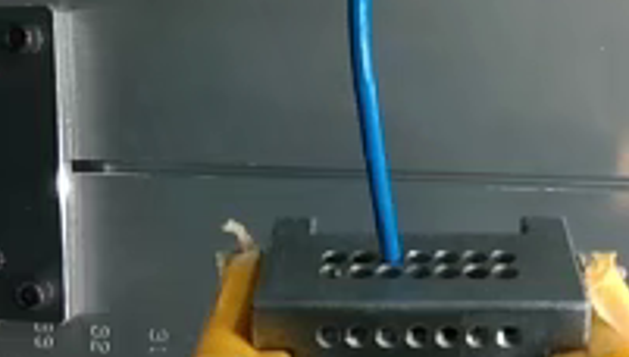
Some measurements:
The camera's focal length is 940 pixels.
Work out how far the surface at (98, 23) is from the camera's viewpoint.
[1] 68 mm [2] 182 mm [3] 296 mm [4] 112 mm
3
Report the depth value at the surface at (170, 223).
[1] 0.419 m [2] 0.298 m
2
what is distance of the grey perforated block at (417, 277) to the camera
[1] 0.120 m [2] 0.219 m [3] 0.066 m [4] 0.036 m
1
